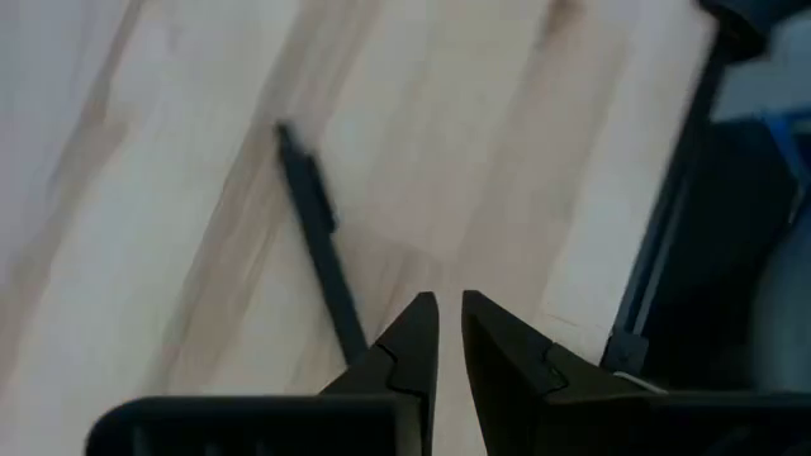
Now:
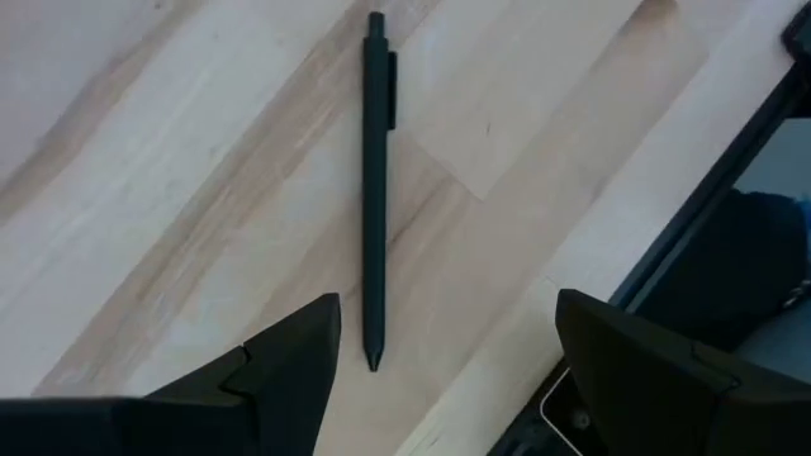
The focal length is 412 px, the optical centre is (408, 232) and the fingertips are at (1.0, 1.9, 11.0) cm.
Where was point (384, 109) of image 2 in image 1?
[318, 215]
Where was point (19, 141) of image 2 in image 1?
out of view
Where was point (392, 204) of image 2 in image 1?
[361, 300]
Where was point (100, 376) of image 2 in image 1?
out of view
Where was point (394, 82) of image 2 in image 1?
[321, 185]
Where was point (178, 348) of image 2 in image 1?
out of view
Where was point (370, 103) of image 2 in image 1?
[303, 212]
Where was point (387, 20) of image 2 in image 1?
[295, 126]
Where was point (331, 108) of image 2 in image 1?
[266, 228]
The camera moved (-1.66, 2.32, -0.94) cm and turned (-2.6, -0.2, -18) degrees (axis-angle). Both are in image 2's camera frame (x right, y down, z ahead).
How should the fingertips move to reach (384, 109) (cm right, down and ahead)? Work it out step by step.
In image 1: (318, 215)
Lens distortion: small
With the camera's turn undone = (318, 215) rotated by (2.6, 0.2, 18) degrees = (332, 170)
Disparity in y = 170 - 109 = 61 px
Pixels from centre = 170 - 232 = -62 px
Depth = (focal length * move down - pixels from centre * move ahead) / disparity = (412 * 2.32 - (-62) * (-0.94)) / 61 = (955.84 - 58.28) / 61 = 897.56 / 61 = 14.7 cm
Right of the camera = (x - centre x) * depth / focal length = (384 - 408) * 14.7 / 412 = -0.9 cm
Down from the camera = (y - centre y) * depth / focal length = (109 - 232) * 14.7 / 412 = -4.4 cm
Offset = (right, down, depth) - fingertips = (-0.9, -4.4, 14.7) - (1.0, 1.9, 11.0) = (-1.9, -6.3, 3.7) cm
Is that point where the fingertips would close? no
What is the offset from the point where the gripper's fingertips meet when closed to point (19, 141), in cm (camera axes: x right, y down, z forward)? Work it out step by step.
In image 1: out of view, so can't triangulate
Depth: about 12.8 cm
Right of the camera = (x - centre x) * depth / focal length = (19 - 408) * 12.8 / 412 = -12.1 cm
Down from the camera = (y - centre y) * depth / focal length = (141 - 232) * 12.8 / 412 = -2.8 cm
Offset = (right, down, depth) - fingertips = (-12.1, -2.8, 12.8) - (1.0, 1.9, 11.0) = (-13.1, -4.7, 1.8) cm
Is that point where the fingertips would close? no
